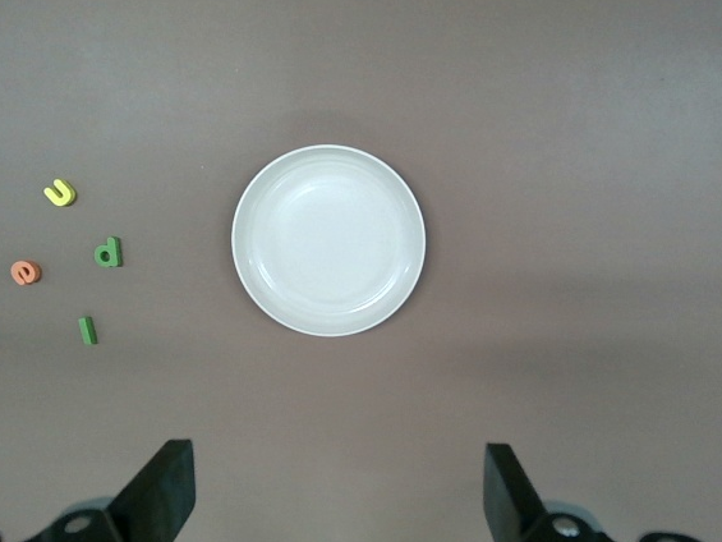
What's the camera's distance to the beige plate? Answer in a sentence.

The camera is 53.0 centimeters from the beige plate.

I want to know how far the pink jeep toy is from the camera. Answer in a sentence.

I can't see the pink jeep toy here.

How far into the scene is point [605, 133], counting from the camera? Answer in a sentence.

It's roughly 50.3 centimeters from the lens.

